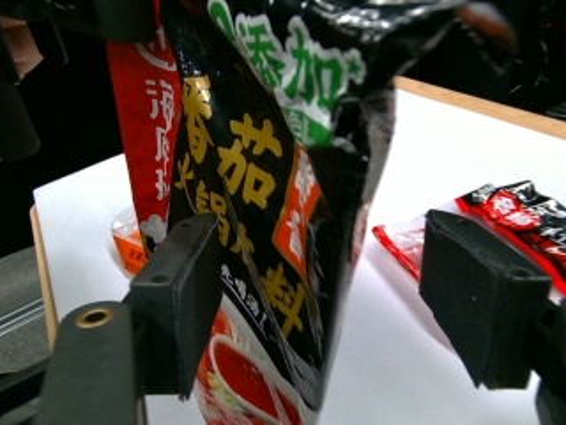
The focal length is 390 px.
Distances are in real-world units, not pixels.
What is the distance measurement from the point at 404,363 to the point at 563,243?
15.6 cm

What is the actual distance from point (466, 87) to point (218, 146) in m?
1.71

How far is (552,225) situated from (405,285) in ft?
0.42

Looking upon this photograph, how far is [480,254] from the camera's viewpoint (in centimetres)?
7.6

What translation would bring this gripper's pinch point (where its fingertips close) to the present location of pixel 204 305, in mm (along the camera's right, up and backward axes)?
(-27, -13, 31)

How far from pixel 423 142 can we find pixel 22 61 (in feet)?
1.27

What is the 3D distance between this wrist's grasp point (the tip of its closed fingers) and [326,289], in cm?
3.2

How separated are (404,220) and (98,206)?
13.23 inches

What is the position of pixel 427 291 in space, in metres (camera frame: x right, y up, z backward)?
(0.036, -0.020, -0.095)

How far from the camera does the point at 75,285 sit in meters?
0.35

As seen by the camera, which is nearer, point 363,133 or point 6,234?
point 363,133

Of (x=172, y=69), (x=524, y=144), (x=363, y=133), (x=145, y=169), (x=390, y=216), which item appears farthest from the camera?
(x=524, y=144)

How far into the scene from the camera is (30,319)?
3.931 ft

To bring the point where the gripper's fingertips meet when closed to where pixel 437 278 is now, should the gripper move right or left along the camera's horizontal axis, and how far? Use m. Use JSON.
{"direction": "right", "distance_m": 0.026}

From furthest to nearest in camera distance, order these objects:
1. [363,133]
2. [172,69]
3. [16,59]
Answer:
[16,59] → [172,69] → [363,133]

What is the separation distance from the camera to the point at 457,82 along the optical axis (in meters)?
1.55

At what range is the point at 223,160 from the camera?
0.355 ft

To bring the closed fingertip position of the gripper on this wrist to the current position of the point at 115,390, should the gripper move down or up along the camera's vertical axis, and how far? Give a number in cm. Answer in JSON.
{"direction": "down", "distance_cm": 1.6}

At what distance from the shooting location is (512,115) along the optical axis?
0.47 meters

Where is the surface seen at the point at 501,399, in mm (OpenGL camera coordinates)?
(125, -106, -215)

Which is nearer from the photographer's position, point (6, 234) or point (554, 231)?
point (554, 231)

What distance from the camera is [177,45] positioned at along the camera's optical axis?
0.11m

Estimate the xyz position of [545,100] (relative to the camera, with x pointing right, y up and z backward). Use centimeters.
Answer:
(116.5, 49.9, -167.2)

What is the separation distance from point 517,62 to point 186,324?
6.037 feet

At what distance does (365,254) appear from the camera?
32.1 centimetres

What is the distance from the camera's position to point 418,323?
26.2 cm

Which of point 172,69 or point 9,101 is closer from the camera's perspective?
point 172,69
